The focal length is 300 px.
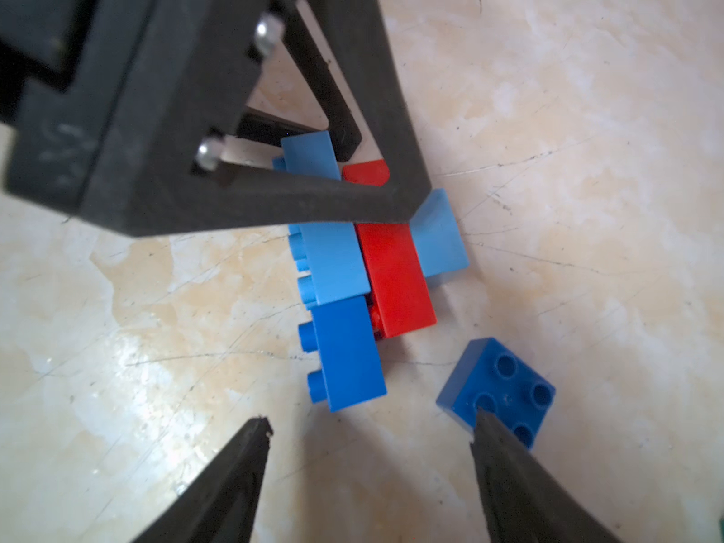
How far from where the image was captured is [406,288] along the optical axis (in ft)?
0.363

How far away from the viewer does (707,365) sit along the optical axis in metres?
0.150

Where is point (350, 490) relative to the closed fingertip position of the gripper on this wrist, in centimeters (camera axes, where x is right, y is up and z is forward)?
(-0.7, -2.9, 2.3)

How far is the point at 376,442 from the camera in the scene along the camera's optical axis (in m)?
0.124

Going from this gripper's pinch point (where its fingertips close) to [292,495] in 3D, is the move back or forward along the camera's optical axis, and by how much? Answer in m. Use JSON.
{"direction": "forward", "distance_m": 0.020}

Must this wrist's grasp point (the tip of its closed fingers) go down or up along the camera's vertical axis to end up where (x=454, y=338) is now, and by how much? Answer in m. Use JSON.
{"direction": "up", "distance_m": 0.021}

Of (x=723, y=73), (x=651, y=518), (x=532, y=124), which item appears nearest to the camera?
(x=651, y=518)

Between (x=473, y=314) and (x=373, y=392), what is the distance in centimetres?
6.6

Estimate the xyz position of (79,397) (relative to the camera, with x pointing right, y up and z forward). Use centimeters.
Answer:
(-10.6, -4.4, 11.6)

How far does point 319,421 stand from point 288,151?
101mm

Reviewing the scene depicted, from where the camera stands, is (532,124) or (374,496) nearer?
(374,496)

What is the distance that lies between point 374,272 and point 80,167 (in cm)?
8.0

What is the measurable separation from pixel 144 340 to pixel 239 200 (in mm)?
93

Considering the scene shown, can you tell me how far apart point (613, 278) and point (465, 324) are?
87mm

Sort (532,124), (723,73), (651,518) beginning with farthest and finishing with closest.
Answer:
(723,73) > (532,124) > (651,518)

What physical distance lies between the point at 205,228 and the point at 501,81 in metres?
0.195

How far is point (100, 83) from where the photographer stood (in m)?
0.045

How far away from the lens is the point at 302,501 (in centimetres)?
11.6

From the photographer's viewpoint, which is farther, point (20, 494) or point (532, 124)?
point (532, 124)

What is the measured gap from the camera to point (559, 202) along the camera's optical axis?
0.165 metres

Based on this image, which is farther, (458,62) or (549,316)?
(458,62)

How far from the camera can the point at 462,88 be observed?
17.9 centimetres

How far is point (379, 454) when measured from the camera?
0.123 metres

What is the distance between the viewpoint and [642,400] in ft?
0.464

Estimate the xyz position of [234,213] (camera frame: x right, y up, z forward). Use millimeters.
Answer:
(-28, 12, 68)

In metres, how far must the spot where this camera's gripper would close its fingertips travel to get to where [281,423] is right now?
0.043

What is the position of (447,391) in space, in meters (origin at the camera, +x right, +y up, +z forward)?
(0.035, -0.046, 0.125)
